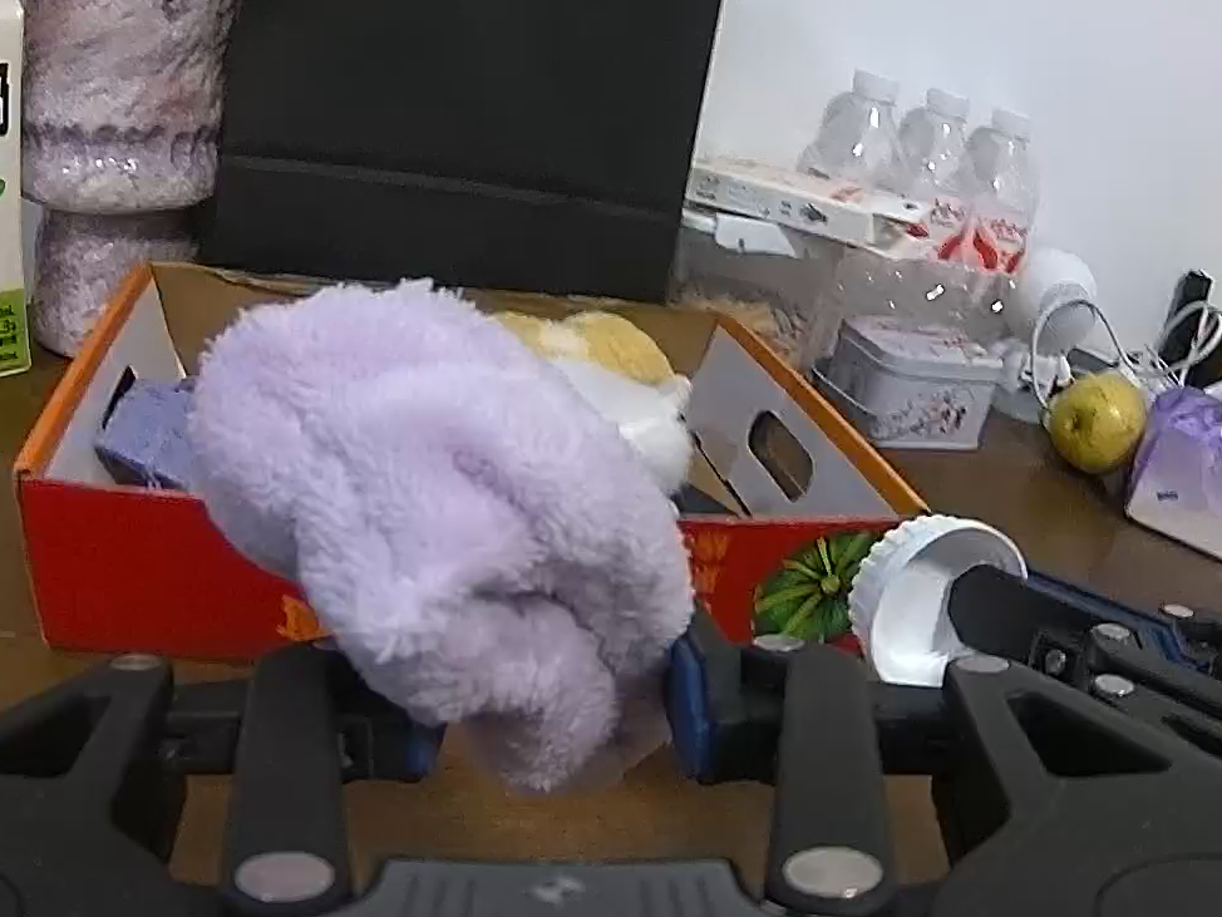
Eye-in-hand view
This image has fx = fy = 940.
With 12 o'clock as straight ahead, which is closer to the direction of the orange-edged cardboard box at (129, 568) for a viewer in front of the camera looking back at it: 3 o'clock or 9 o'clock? 3 o'clock
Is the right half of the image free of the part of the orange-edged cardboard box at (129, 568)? yes
